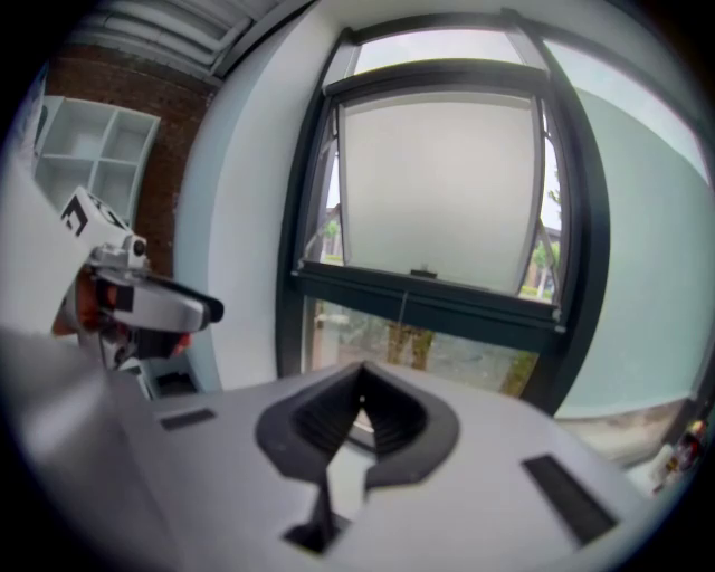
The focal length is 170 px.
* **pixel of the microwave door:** No microwave door in this image
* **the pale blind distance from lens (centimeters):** 56.0
